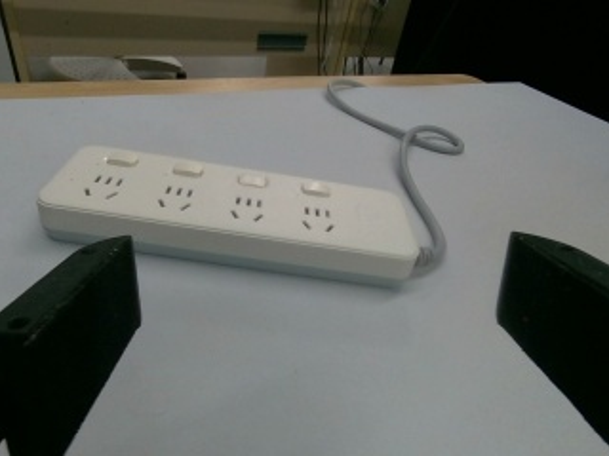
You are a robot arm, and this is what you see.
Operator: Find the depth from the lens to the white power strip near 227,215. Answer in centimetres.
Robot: 23.4 cm
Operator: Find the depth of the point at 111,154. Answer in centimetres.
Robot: 25.4 cm
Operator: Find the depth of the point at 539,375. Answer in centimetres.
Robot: 22.5 cm
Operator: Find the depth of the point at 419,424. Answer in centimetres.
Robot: 18.9 cm
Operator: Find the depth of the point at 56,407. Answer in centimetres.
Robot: 6.5 cm
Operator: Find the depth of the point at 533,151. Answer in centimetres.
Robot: 48.3 cm
